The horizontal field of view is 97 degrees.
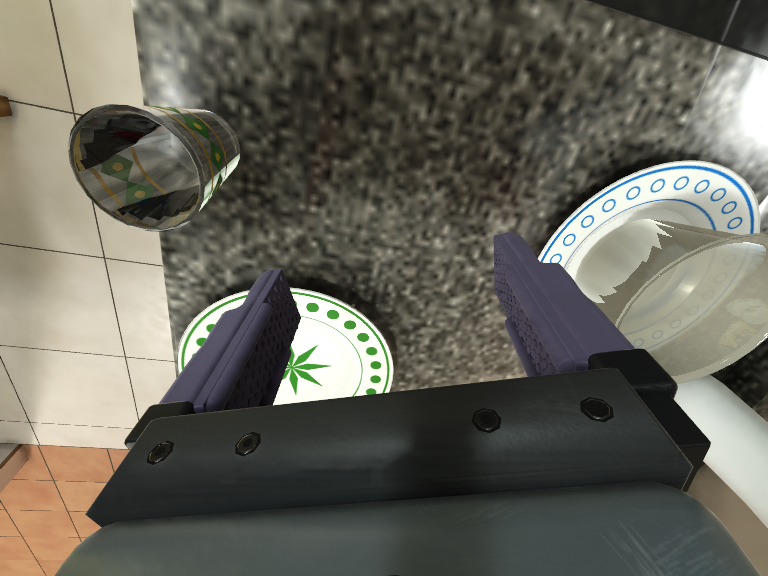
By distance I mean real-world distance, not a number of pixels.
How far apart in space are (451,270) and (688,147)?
0.20 meters

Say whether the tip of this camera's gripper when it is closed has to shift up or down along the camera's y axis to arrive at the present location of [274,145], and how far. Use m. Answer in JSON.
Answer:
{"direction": "up", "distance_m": 0.096}

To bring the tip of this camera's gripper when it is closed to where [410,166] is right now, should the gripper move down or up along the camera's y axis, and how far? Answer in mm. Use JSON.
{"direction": "up", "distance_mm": 87}

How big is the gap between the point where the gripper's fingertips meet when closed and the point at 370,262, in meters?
0.14

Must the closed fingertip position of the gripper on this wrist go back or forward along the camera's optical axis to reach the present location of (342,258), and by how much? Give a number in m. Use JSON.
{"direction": "forward", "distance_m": 0.135}

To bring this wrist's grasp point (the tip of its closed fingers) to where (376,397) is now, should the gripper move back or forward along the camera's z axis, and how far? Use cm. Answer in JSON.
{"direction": "back", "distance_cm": 8.7}

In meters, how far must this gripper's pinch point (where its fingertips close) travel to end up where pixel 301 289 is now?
0.14

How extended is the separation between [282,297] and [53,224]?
145.1cm

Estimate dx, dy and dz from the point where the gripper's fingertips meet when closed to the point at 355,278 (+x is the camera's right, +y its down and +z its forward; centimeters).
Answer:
(-2.8, -0.5, 14.6)

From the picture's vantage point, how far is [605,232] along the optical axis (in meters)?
0.29

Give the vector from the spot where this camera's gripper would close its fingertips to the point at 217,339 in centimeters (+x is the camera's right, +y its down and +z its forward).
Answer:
(-5.7, 2.1, -4.2)

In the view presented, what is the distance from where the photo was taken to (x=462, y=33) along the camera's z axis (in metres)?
0.22

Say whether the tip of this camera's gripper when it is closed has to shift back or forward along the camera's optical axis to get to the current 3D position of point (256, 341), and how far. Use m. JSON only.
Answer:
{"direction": "back", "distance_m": 0.040}

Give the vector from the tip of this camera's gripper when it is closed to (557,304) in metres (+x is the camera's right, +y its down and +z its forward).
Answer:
(0.046, 0.008, -0.059)

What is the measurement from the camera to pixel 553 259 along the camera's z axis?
287 millimetres

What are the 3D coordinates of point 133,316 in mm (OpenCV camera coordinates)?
(-974, 111, 1331)

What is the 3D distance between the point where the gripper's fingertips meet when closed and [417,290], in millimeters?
160

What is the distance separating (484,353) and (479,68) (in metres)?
0.25

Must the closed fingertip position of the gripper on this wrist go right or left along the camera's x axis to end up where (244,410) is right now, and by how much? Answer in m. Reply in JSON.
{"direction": "left", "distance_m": 0.031}

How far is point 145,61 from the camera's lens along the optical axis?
21.0cm
